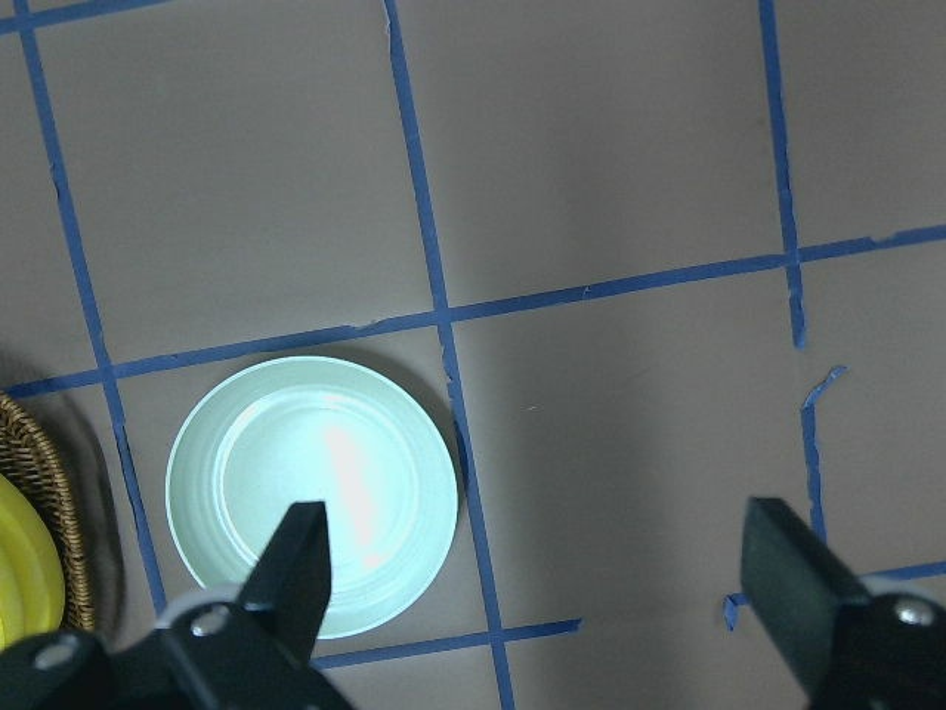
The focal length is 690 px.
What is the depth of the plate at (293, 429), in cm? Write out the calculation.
True size ≈ 19.7 cm
Edges: (181, 431), (448, 549)
Size in the image = √((448 - 181)² + (549 - 431)²) = 292 px
Depth = focal length × true size / size in the image = 690 × 19.7 / 292 = 46.6 cm
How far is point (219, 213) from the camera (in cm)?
46.4
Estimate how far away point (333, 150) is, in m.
0.457
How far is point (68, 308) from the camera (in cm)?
47.4
